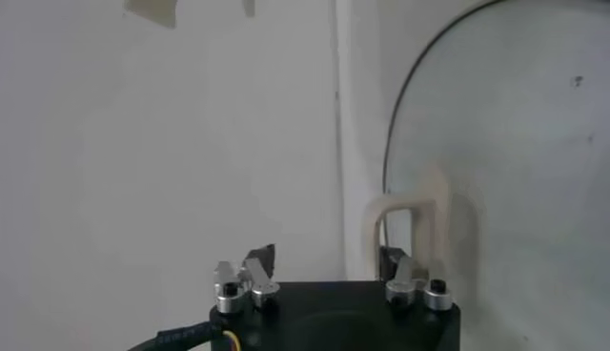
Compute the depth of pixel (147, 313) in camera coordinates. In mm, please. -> 579 mm from the camera.
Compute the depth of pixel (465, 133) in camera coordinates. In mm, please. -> 191 mm from the camera.
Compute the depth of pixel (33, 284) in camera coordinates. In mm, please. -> 539 mm from the camera.
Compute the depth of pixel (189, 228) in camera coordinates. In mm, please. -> 549 mm from the camera.
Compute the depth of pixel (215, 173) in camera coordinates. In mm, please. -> 531 mm from the camera.
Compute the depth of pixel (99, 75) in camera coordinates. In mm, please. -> 471 mm from the camera.
